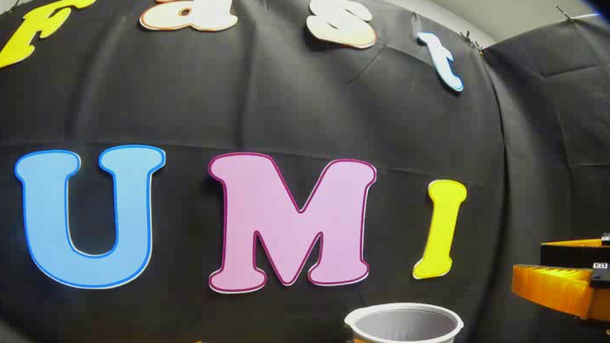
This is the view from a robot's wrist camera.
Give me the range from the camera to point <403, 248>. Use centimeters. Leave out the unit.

43.3

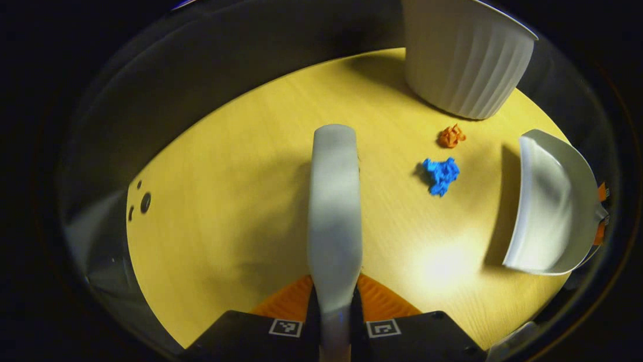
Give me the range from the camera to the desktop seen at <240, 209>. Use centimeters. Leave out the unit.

17.3

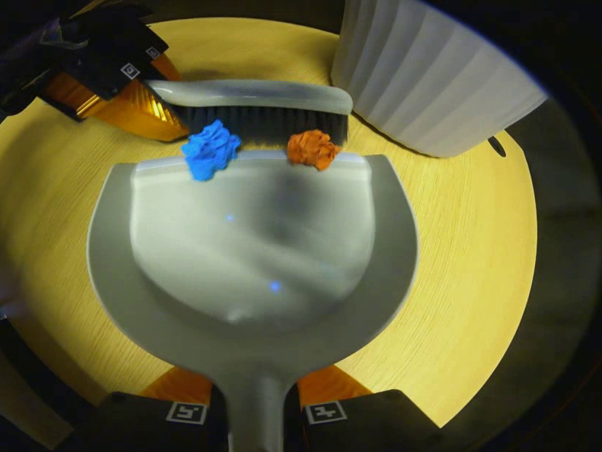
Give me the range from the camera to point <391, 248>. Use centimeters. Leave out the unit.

14.8

